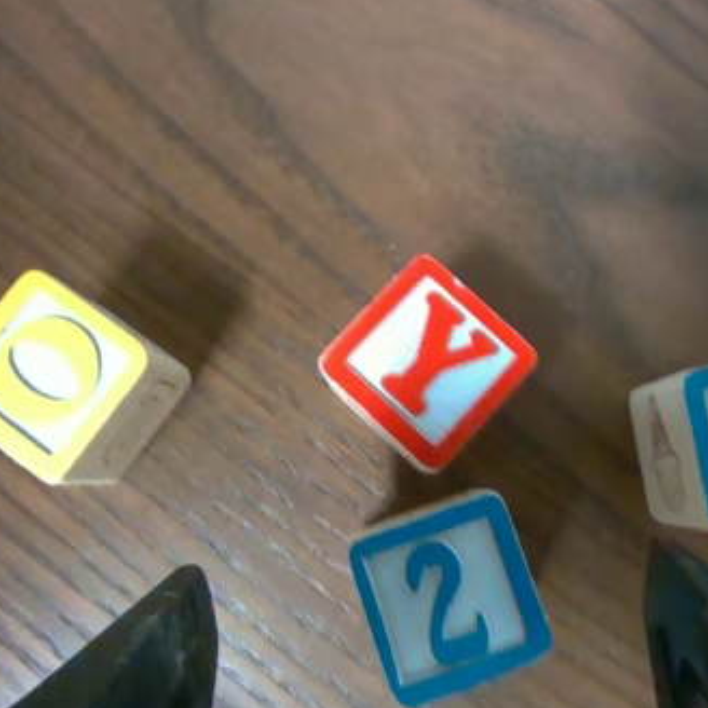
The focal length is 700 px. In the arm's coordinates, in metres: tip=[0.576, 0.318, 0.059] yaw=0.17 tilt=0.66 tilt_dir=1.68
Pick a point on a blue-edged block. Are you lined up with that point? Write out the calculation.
Blue-edged block: pixel (443, 573)
Spot straight below the gripper: (402, 599)
Offset right in the image ~ 0.007 m
Offset up in the image ~ 0.004 m
Image right, in the arm's axes = (cos(yaw), sin(yaw)) = (cos(0.17), sin(0.17)) = (0.986, 0.169)
Image up, in the arm's axes = (-sin(yaw), cos(yaw)) = (-0.169, 0.986)
Move = offset right * image right + offset up * image up = 0.007 * (0.986, 0.169) + 0.004 * (-0.169, 0.986) = (0.006, 0.005) m
Goal = tip + move = (0.576, 0.318) + (0.006, 0.005) = (0.582, 0.323) m
Distance to move = sqrt(0.006**2 + 0.005**2) = 0.008 m
Lined up (within 0.02 m)? 0.008 < 0.02, so yes
